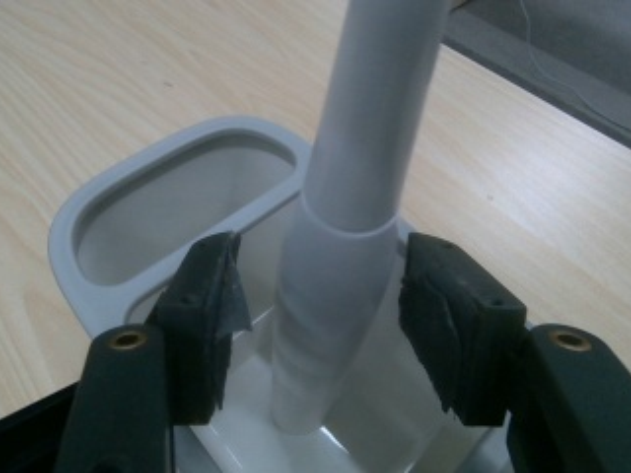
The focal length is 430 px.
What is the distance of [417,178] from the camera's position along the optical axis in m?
0.27

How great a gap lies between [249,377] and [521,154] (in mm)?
223

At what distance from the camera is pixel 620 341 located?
226 mm

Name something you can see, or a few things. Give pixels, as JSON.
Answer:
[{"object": "white tube-like handle", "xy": [357, 178]}]

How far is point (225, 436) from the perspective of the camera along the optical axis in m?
0.18

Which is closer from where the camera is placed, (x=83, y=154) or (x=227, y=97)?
(x=83, y=154)

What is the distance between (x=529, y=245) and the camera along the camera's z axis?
0.25 m

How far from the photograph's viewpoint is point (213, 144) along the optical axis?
13.2 centimetres

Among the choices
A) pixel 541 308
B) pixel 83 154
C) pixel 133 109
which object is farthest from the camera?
pixel 133 109

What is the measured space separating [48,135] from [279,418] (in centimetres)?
22.9

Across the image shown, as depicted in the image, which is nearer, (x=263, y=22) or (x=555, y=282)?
(x=555, y=282)

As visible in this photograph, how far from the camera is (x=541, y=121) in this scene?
0.31m

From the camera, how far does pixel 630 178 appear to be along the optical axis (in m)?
0.29

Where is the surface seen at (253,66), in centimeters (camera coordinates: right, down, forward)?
(-4.7, -12.7, 31.4)

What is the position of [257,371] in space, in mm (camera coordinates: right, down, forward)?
(-27, 63, 198)

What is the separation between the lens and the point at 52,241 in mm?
102

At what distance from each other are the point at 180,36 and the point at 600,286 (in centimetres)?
32.9

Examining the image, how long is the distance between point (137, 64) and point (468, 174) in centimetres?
24.6
